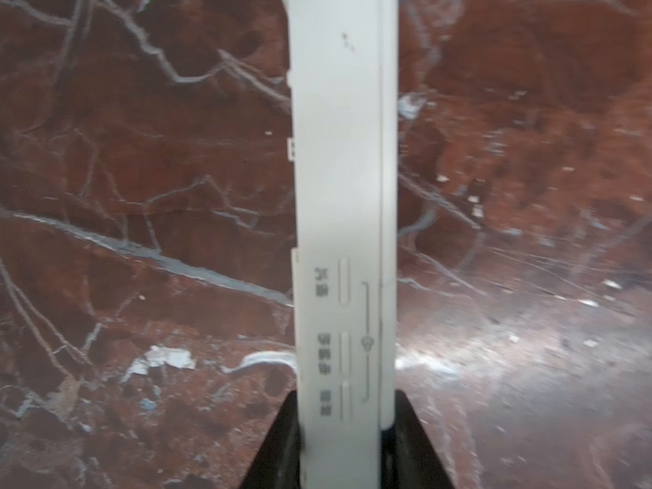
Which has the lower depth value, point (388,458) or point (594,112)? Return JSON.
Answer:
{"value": "point (388,458)"}
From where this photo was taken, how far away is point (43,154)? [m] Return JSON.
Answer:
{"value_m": 0.194}
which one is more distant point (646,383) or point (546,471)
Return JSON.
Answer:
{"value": "point (546,471)"}
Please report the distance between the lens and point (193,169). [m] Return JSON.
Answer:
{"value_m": 0.170}
